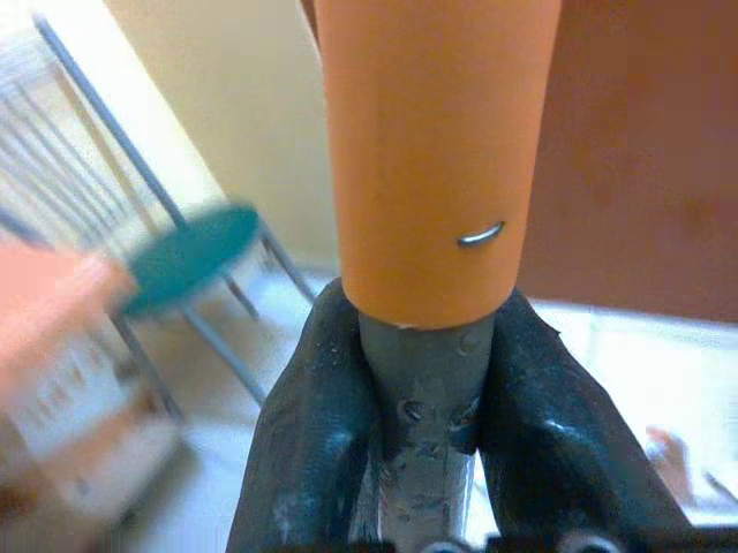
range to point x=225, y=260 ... 852 millimetres
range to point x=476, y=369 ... 67 millimetres
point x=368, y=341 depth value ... 67 millimetres
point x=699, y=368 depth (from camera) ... 838 millimetres
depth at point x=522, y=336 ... 69 millimetres
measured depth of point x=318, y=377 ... 64 millimetres
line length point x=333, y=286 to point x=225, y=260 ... 815 millimetres
